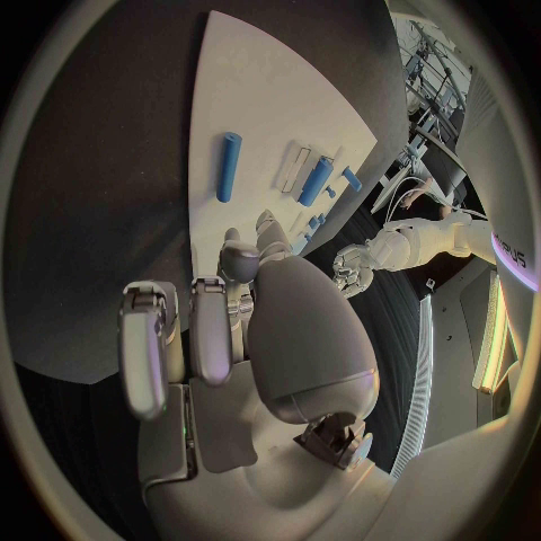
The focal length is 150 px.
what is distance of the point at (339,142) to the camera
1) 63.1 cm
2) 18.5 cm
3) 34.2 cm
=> 2)
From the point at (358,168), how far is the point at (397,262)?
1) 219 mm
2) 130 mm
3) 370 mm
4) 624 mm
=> 1)
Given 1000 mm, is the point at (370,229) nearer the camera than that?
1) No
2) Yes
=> 1)
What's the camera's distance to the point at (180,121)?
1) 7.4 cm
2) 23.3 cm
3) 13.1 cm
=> 1)
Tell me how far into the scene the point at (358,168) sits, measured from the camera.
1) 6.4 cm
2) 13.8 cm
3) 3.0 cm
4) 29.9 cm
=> 4)
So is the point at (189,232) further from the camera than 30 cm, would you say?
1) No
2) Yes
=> 1)
